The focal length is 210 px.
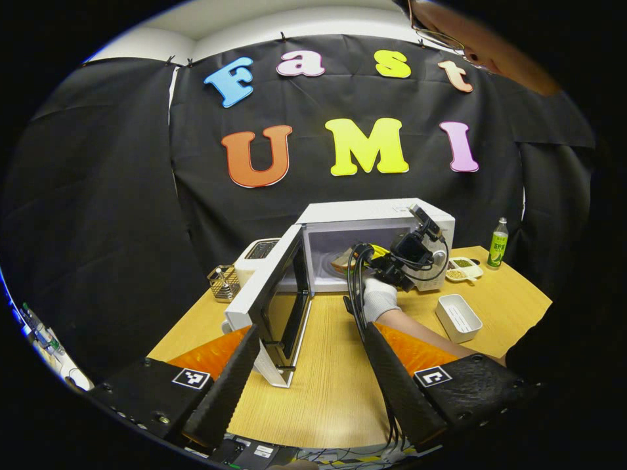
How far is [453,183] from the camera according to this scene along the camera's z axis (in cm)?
76.2

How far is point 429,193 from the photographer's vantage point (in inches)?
31.31

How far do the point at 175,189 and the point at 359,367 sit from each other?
97.9cm

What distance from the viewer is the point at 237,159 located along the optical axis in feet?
2.598

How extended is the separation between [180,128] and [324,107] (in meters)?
0.662

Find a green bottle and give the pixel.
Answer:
[497,243]

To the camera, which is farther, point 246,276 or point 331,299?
point 331,299

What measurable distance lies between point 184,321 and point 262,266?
40.0cm

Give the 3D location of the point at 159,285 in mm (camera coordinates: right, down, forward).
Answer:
(-658, 240, 692)

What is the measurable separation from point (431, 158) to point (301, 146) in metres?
0.567

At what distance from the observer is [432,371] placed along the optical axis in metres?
0.065

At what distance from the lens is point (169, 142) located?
69.6 cm

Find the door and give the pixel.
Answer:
(278, 295)

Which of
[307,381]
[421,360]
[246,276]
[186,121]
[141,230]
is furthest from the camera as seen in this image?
[186,121]

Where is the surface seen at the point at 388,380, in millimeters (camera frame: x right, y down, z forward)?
(40, 88, 81)

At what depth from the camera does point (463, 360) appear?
0.212 feet

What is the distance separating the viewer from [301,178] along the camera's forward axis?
2.707 feet

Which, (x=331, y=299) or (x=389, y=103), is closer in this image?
(x=331, y=299)

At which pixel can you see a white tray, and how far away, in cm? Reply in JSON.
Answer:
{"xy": [457, 316], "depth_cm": 37.8}

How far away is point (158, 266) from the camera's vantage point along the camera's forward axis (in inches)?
27.49

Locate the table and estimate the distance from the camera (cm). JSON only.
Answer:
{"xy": [331, 394], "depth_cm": 26.0}
